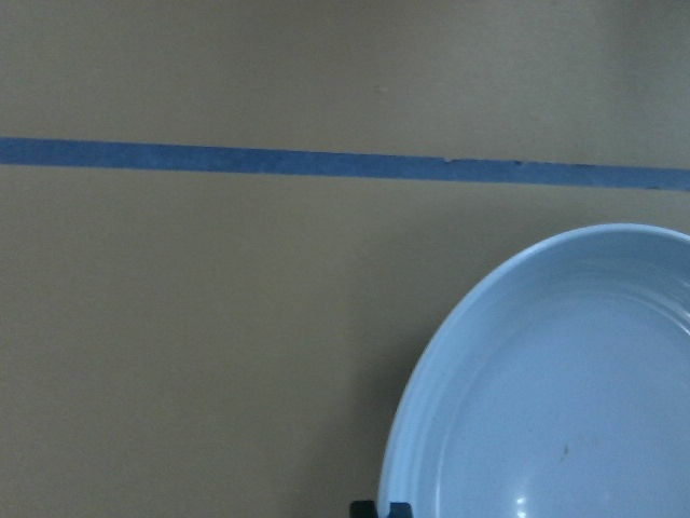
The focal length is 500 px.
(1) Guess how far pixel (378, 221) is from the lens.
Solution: Roughly 18.8 cm.
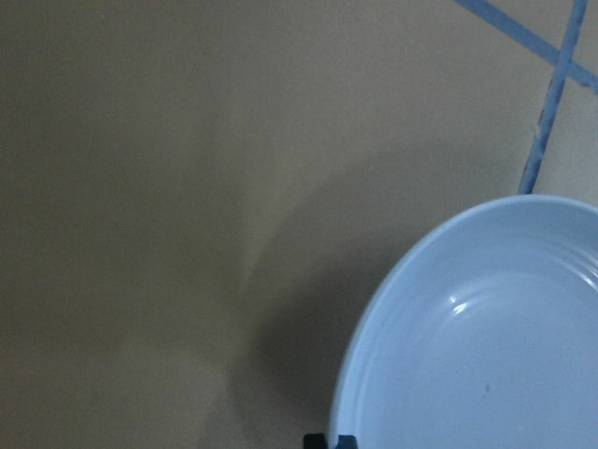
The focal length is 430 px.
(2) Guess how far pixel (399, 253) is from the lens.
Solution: Roughly 21.3 cm.
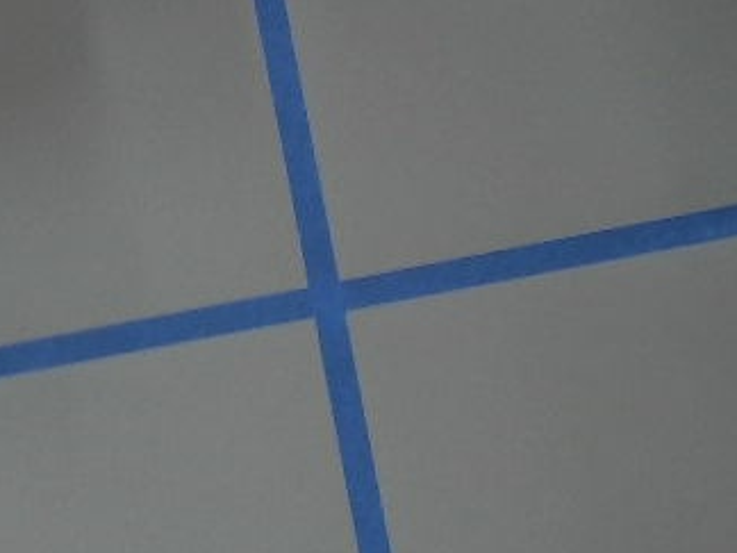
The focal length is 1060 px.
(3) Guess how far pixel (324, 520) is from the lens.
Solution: Roughly 33.0 cm.
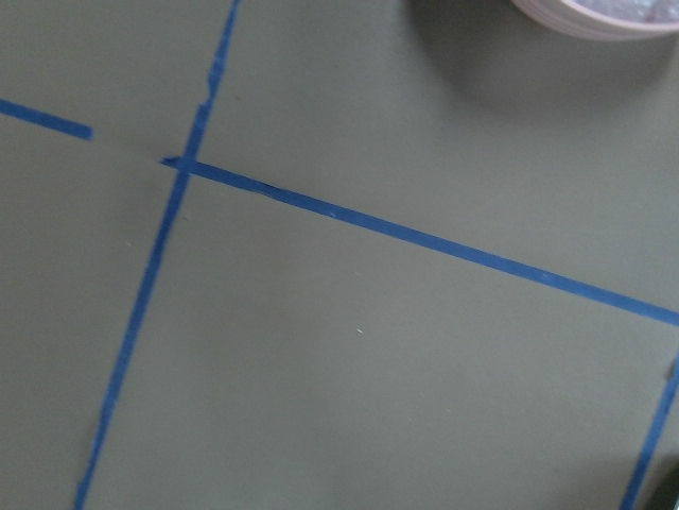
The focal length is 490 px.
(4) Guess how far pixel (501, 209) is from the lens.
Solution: Roughly 36.3 cm.
